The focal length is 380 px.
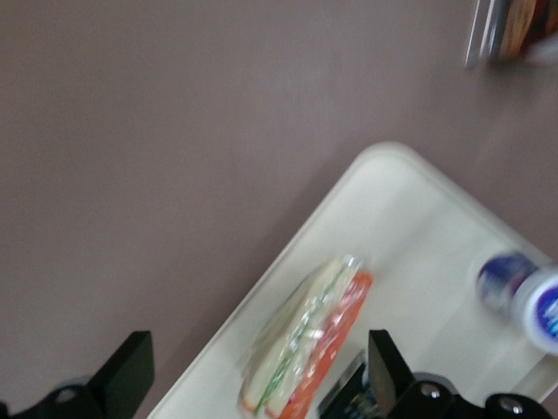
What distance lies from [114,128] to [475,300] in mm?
367

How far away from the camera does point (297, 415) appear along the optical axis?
11.22 inches

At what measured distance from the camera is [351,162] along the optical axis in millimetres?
335

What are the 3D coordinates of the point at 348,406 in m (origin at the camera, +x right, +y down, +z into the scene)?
(0.060, 0.169, 0.321)

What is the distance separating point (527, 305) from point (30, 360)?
1.486 feet

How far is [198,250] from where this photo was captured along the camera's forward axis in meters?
0.358

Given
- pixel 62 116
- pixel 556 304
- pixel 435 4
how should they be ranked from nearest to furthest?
pixel 556 304 → pixel 435 4 → pixel 62 116

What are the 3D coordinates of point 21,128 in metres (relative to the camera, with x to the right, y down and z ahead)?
(-0.248, -0.078, 0.364)

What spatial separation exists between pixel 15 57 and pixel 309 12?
0.279 m

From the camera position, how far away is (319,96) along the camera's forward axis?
33.2 centimetres

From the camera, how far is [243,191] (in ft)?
1.142

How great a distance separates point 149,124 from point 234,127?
80 millimetres

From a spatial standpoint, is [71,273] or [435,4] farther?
[71,273]

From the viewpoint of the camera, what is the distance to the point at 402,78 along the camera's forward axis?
0.324 m

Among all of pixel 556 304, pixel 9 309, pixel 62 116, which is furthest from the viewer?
pixel 9 309

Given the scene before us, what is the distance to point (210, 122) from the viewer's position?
34.5 cm

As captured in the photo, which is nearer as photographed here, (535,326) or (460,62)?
(535,326)

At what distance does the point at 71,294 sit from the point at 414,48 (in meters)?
0.397

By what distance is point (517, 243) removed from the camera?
1.068ft

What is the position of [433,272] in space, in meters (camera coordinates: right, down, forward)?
(0.139, 0.056, 0.335)

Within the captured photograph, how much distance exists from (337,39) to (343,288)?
0.714 ft

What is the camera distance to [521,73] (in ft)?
1.024

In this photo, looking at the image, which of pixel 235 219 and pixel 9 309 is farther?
pixel 9 309
